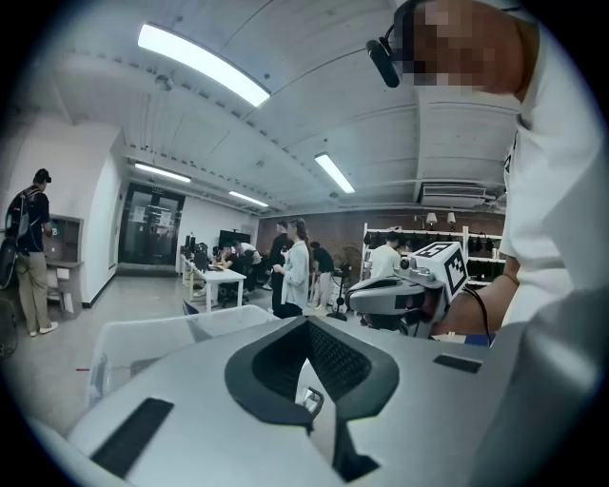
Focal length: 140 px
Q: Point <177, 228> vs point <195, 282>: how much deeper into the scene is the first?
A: 68 cm
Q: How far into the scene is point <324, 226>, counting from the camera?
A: 416 cm
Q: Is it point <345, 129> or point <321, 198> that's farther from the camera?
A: point <321, 198>
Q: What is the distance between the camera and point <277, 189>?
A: 384 cm
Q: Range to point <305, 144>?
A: 193 cm
